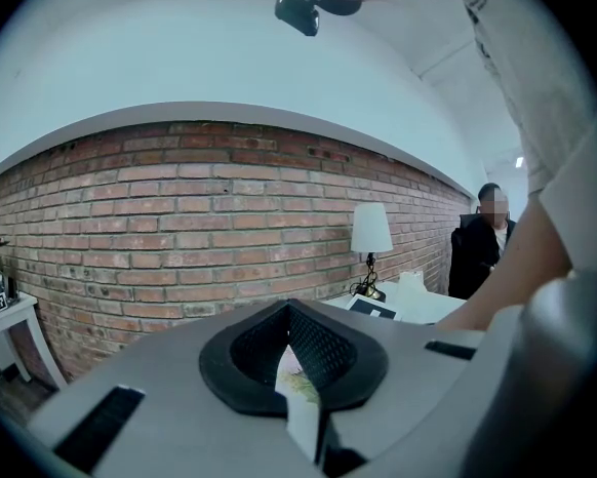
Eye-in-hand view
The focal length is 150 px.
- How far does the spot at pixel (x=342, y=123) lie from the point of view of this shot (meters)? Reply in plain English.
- In this image, the depth of the spot at pixel (x=342, y=123) is roughly 0.482 m.
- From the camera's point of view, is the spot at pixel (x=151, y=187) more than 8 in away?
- Yes
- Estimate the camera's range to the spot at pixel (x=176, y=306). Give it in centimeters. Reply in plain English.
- In camera coordinates, the spot at pixel (x=176, y=306) has a depth of 40.5 cm.
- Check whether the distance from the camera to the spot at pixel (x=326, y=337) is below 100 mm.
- Yes
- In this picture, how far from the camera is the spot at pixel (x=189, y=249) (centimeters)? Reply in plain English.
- In this image, the depth of the spot at pixel (x=189, y=249) is roughly 42.6 cm.
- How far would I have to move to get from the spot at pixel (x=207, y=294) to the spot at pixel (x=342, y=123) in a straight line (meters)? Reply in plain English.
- Straight-line distance, the spot at pixel (x=207, y=294) to the spot at pixel (x=342, y=123): 0.770 m.
